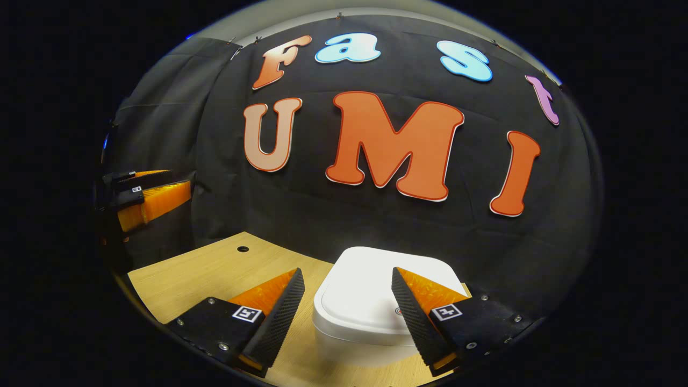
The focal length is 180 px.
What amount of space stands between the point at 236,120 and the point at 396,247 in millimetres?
815

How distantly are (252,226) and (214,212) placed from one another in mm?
209

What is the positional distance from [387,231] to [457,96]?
1.557 feet

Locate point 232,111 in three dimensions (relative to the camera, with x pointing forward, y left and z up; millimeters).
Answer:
(525, 487, 425)

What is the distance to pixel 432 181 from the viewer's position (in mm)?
386

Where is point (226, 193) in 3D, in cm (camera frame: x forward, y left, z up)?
(64.7, 54.2, 2.9)

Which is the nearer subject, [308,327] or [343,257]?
[343,257]

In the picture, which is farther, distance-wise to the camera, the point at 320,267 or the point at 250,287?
the point at 320,267

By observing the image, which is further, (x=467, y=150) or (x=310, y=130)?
(x=310, y=130)

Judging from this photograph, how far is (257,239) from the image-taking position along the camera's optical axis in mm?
718

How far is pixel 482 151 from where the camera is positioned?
1.044 feet

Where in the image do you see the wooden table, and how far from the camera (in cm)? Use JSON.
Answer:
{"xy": [215, 269], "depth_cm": 42.6}

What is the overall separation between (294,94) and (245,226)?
0.699 m

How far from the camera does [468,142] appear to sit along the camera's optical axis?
32.5 cm

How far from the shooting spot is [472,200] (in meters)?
0.370

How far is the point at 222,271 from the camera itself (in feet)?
1.423

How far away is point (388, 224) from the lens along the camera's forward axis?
18.64 inches

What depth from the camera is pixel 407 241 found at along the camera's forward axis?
1.554 feet

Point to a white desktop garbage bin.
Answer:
(371, 300)
